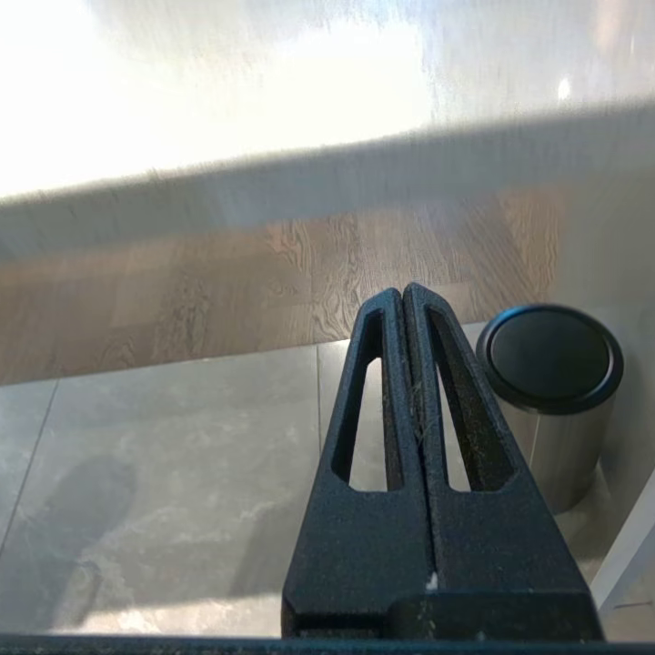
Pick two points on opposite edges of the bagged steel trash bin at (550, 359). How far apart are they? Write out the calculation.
True span ≈ 26.4 cm
Edge pixels: (525, 306), (598, 458)
Apparent span = sqrt((598 - 525)^2 + (458 - 306)^2) = 169 px
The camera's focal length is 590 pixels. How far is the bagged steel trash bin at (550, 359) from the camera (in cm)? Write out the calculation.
Depth = focal length * true span / apparent span = 590 * 26.4 / 169 = 92.2 cm
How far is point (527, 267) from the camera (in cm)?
140.7
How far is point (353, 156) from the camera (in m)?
0.298
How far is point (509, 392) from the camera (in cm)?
83.1
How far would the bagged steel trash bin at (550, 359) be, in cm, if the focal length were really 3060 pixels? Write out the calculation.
Depth = focal length * true span / apparent span = 3060 * 26.4 / 169 = 478.0 cm
